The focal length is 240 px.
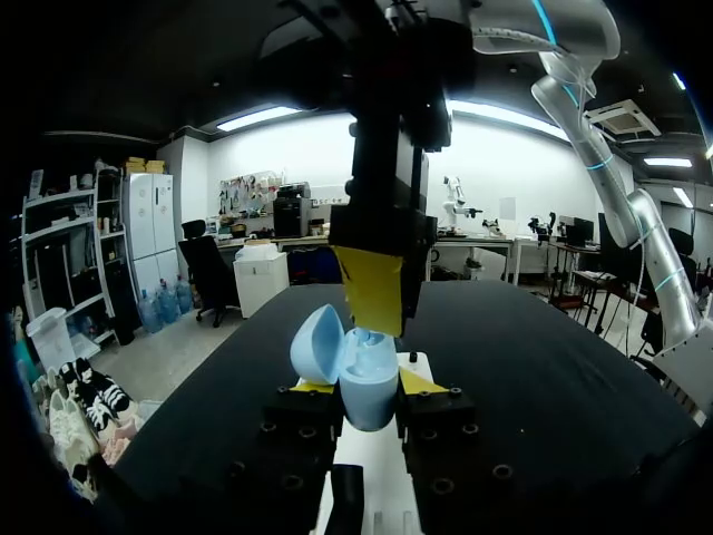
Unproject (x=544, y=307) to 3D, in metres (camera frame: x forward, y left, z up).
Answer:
(0.452, -0.410, -0.063)

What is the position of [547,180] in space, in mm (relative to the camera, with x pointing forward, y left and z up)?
(2686, -2745, 1583)

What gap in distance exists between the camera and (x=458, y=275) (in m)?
2.93

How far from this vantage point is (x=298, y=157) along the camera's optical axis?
281.7cm

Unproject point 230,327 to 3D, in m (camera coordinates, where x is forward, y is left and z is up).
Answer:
(2.008, 1.426, -0.464)

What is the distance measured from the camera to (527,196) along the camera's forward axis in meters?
2.77

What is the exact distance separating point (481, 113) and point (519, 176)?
1.09 metres

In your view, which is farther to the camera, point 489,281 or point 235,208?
point 235,208

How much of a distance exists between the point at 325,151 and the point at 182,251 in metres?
2.19

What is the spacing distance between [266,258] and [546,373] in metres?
2.18

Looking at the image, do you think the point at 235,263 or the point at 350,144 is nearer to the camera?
the point at 235,263

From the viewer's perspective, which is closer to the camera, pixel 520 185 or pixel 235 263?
pixel 235 263

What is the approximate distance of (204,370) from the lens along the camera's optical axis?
26.2cm

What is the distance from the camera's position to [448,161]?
2750 mm

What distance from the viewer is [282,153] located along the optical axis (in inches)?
110.39

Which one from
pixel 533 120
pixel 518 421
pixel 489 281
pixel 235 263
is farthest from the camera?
pixel 533 120

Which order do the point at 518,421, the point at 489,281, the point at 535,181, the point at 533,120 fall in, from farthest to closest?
1. the point at 535,181
2. the point at 533,120
3. the point at 489,281
4. the point at 518,421

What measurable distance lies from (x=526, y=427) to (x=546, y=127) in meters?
3.91

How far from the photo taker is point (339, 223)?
0.07 meters

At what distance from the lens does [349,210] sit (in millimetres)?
67

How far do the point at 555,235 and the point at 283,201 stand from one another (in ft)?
12.26

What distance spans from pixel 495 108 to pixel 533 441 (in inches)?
130.09

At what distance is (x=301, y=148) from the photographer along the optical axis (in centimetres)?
278.9
